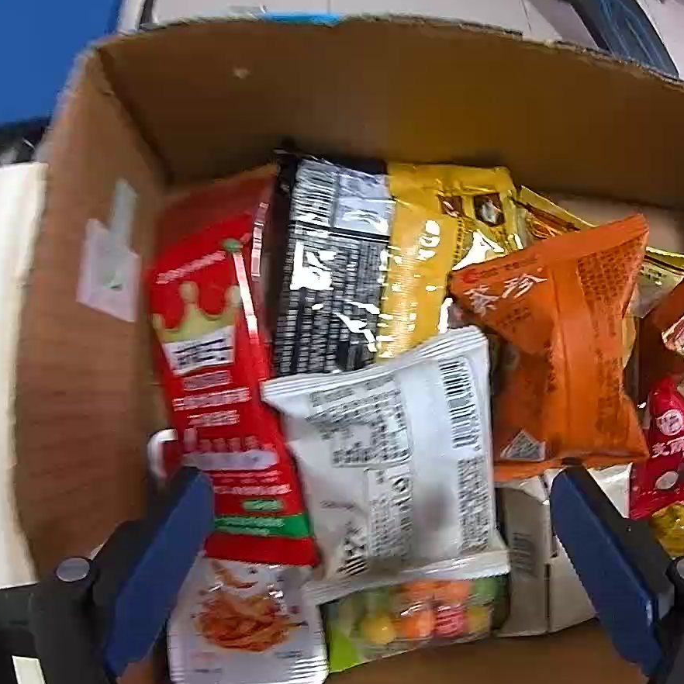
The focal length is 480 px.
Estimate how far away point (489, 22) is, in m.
1.11
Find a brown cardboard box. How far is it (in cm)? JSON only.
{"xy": [158, 110], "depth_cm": 16.4}
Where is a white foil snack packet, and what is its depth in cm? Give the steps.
Location: (391, 443)
Endpoints: (304, 491), (491, 448)
Size in the image = √((491 − 304)² + (491 − 448)²) = 192 px
Real size ≈ 7.1 cm
Distance = focal length × real size / size in the image = 480 × 7.1 / 192 = 17.8 cm
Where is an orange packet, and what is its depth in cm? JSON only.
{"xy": [554, 299], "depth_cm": 15.9}
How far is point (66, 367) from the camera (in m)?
0.13
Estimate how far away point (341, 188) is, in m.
0.19
